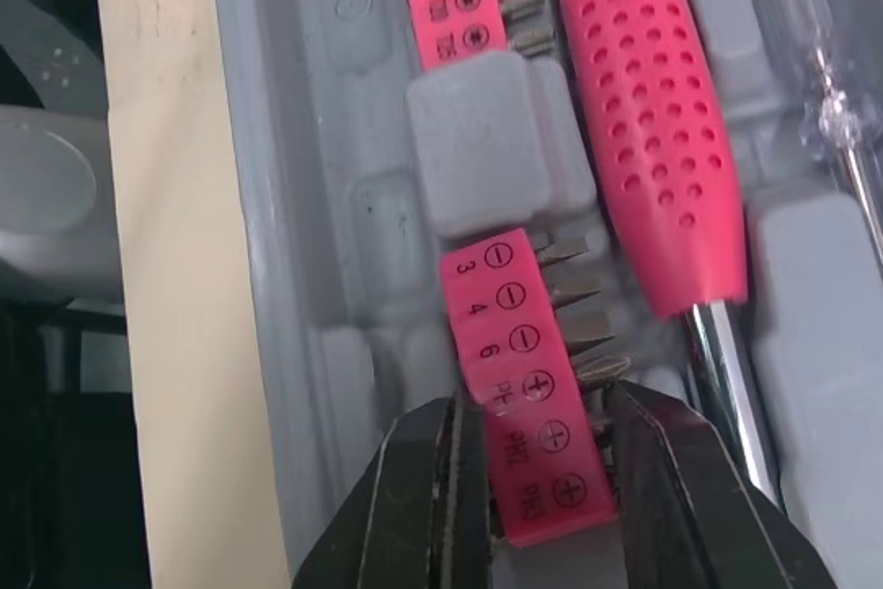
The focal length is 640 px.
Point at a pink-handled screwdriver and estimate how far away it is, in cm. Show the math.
Location: (661, 146)
Edges: (617, 235), (741, 206)
Span in pixels = sqrt((741 - 617)**2 + (235 - 206)**2) = 127 px
Physical span ~ 2.0 cm
Distance = focal length * physical span / span in pixels = 640 * 2.0 / 127 = 10.1 cm
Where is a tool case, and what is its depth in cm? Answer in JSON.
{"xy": [341, 121], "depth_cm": 12.7}
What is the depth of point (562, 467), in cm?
9.4
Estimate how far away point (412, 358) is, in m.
0.115
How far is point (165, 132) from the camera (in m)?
0.143
